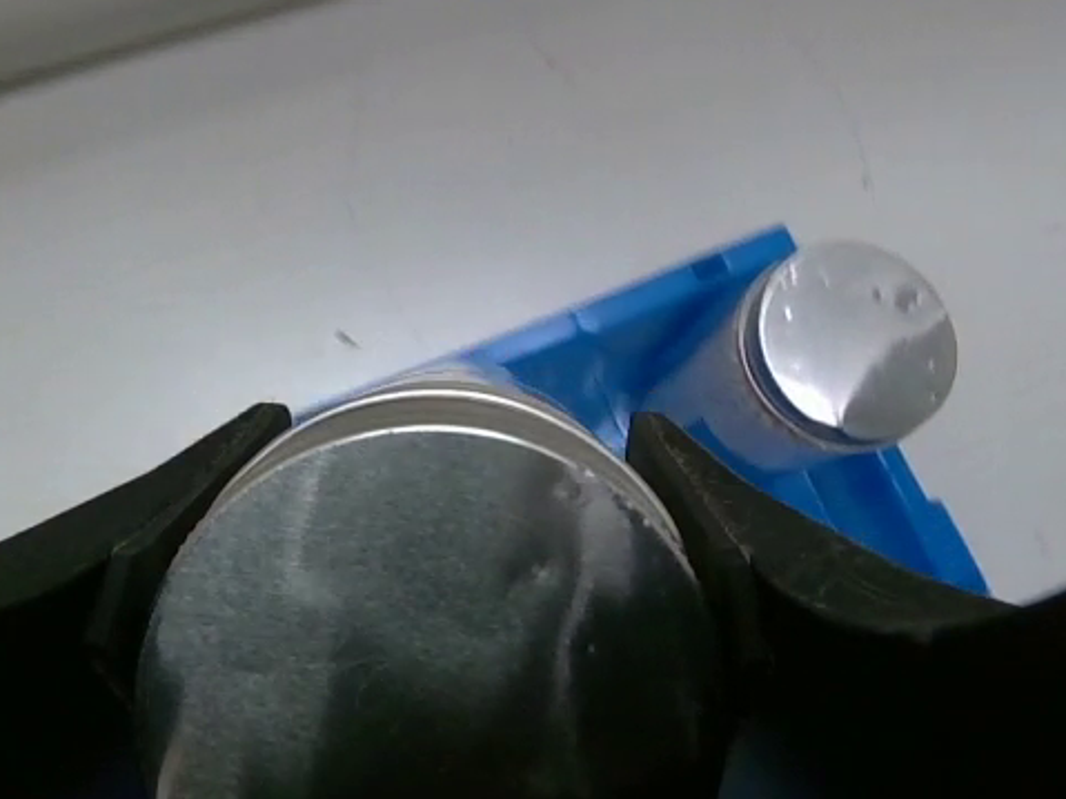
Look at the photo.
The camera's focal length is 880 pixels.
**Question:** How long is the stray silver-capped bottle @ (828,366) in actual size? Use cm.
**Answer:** 7.8 centimetres

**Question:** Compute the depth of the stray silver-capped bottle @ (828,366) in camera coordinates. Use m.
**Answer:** 0.237 metres

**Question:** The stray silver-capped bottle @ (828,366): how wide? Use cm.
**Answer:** 5.5 centimetres

